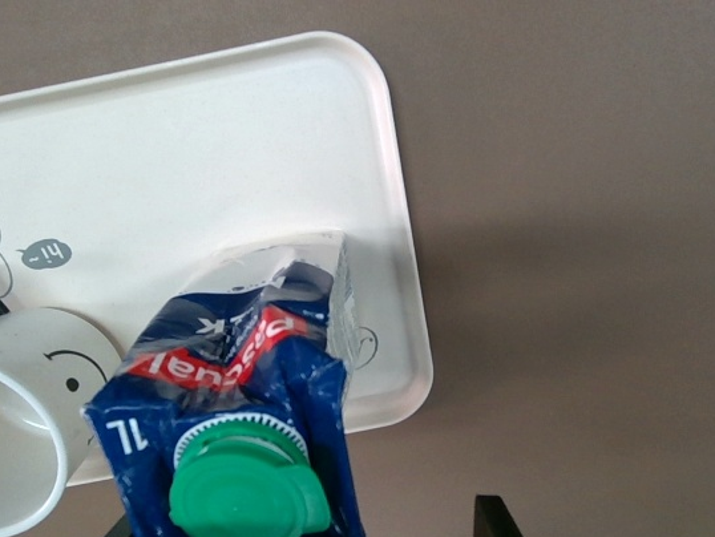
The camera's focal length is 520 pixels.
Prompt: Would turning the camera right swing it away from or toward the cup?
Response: Away from.

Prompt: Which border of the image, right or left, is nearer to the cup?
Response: Left.

